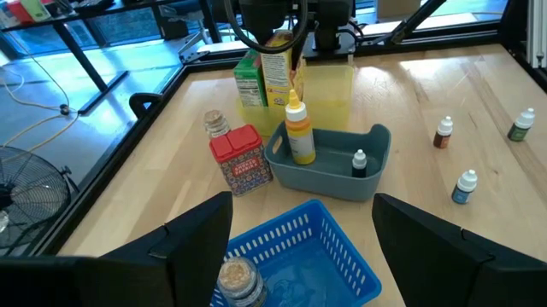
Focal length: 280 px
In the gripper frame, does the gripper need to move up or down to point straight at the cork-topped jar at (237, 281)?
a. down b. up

a.

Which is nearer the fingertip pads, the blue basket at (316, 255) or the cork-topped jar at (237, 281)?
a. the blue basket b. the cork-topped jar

b.

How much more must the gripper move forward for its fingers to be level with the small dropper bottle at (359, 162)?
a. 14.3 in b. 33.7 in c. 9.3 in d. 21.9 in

c.

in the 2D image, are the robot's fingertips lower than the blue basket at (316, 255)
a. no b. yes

a.

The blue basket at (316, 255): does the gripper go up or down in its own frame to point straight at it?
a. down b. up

a.

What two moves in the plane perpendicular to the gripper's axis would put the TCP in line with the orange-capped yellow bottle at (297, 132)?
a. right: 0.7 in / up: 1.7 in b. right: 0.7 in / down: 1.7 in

b.

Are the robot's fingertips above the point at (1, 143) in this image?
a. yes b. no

b.

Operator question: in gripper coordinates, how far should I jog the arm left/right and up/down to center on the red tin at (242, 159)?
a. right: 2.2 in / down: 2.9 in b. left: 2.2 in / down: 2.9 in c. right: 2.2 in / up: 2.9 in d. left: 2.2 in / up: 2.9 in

b.

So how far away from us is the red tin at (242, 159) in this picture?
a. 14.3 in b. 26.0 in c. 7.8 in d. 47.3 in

a.

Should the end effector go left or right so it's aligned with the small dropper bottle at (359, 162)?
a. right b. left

a.

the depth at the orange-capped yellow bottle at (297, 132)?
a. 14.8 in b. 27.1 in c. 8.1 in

a.

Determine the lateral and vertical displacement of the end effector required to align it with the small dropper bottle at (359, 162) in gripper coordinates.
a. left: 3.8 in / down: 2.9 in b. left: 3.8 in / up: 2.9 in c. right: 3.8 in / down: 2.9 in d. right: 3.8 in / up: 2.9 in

c.

